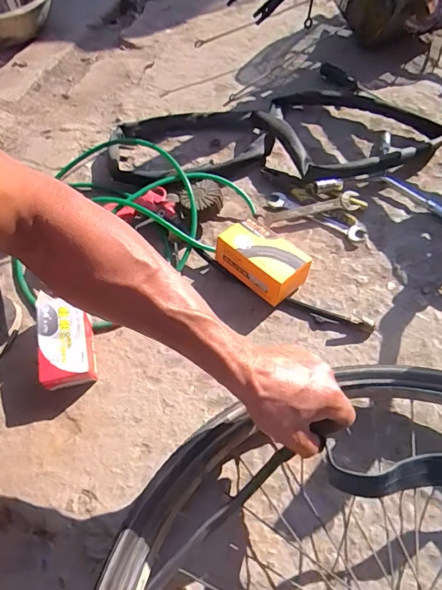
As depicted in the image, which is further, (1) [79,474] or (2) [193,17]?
(2) [193,17]

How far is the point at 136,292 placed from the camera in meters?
0.367

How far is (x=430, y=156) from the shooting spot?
0.790 m

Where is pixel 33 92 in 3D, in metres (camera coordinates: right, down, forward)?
(-0.438, -0.474, 0.992)

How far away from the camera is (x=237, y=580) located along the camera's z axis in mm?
446

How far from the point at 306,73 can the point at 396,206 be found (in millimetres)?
441

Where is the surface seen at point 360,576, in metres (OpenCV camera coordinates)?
(0.145, 0.291, 0.439)

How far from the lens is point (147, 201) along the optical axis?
28.21 inches

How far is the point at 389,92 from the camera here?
3.076 feet

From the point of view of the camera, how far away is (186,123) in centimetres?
85.2

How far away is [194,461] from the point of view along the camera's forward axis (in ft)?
1.547

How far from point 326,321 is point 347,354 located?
5.4 cm

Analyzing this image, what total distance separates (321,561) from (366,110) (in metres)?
0.801

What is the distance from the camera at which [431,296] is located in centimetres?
63.3

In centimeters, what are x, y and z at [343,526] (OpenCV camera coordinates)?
(13.4, 25.4, 46.6)

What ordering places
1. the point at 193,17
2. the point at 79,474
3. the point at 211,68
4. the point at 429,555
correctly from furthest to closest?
the point at 193,17
the point at 211,68
the point at 79,474
the point at 429,555

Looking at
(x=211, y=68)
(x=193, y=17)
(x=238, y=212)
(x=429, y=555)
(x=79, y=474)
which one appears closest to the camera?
(x=429, y=555)

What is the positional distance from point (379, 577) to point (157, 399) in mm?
315

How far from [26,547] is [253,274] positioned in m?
0.425

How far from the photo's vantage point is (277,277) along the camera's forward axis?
0.577 m

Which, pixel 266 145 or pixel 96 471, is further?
pixel 266 145

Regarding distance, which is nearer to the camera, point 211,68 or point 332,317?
point 332,317

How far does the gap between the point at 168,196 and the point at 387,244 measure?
14.65 inches
